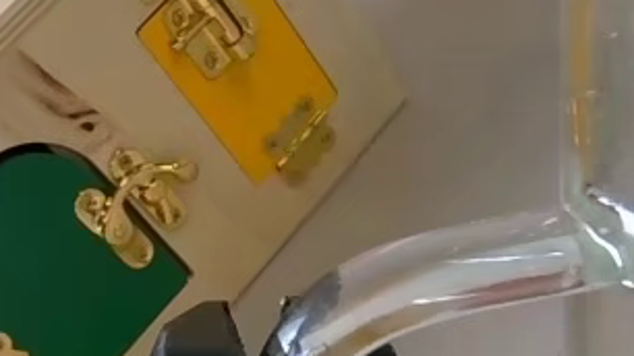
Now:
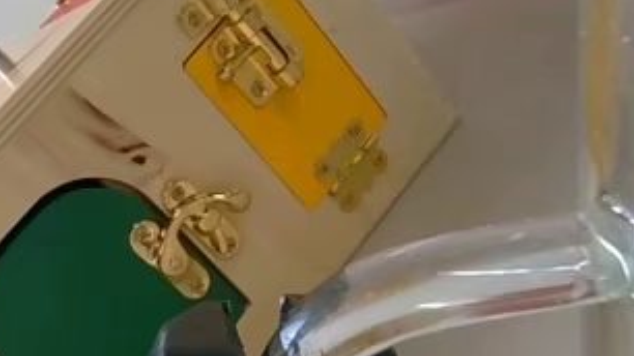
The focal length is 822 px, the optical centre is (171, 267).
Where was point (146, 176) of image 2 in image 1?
[93, 144]
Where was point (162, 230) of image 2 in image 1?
[108, 199]
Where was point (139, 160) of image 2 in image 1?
[88, 127]
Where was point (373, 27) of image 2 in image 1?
[329, 3]
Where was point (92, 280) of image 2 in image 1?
[35, 246]
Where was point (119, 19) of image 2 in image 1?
out of view
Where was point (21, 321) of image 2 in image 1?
out of view
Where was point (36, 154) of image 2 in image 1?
out of view
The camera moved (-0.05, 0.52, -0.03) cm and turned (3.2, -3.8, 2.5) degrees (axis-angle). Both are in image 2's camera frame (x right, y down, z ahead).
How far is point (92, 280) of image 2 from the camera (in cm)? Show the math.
Same point in image 1: (35, 246)
Lens distortion: small
With the camera's turn undone = (35, 246) rotated by (-3.2, 3.8, -2.5) degrees = (91, 297)
Shift in y = 297 - 280 = 17 px
Pixels from centre = 297 - 267 = 30 px
Depth = (focal length × move down - pixels from centre × move ahead) / shift = (822 × 0.52 - 30 × (-0.03)) / 17 = (427.44 - (-0.9)) / 17 = 428.34 / 17 = 25.2 cm
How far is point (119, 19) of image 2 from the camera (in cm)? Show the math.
Same point in image 1: out of view, so can't triangulate
Depth by eye ≈ 25.1 cm
